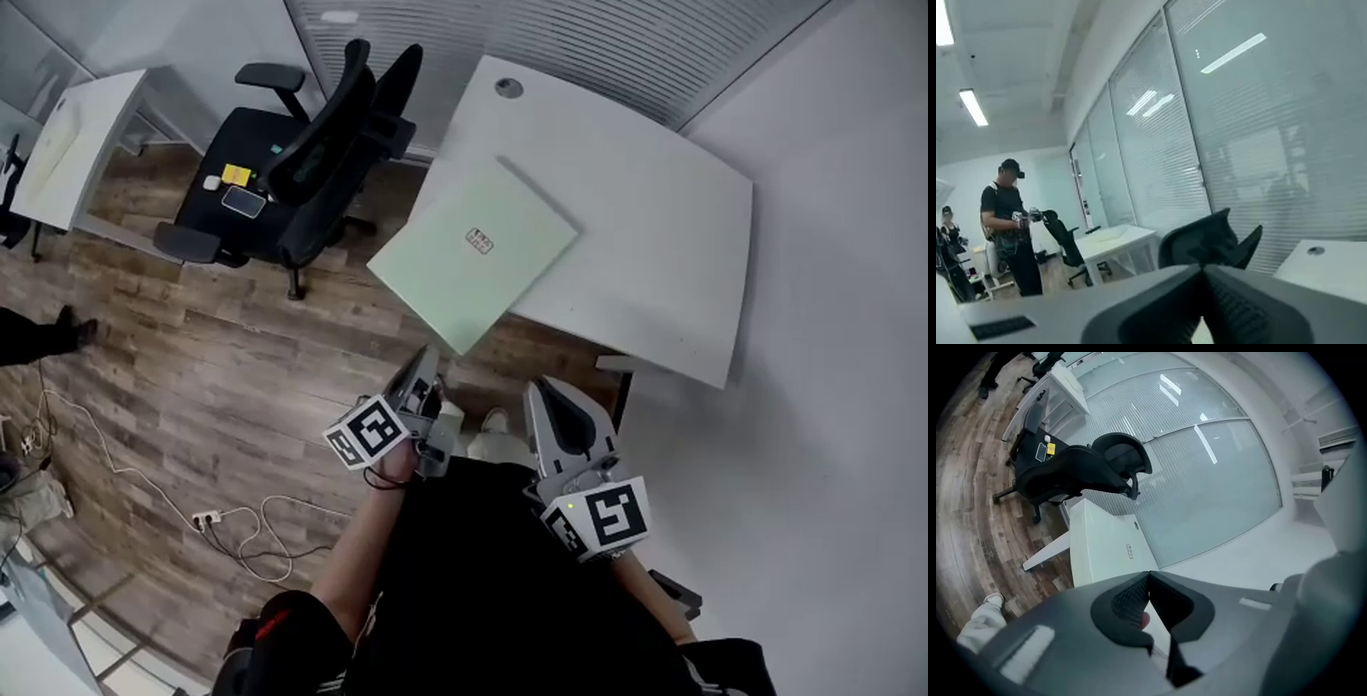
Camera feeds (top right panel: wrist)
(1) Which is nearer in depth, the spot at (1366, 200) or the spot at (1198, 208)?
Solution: spot at (1366, 200)
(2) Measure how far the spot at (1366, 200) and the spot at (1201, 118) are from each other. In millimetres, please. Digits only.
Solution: 889
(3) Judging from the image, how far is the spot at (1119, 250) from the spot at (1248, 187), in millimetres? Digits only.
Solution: 1051
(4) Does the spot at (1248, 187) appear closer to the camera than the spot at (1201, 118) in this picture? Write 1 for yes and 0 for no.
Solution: 1
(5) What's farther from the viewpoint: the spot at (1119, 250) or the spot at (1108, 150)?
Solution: spot at (1108, 150)
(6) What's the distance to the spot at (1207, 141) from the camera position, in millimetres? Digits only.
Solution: 1016
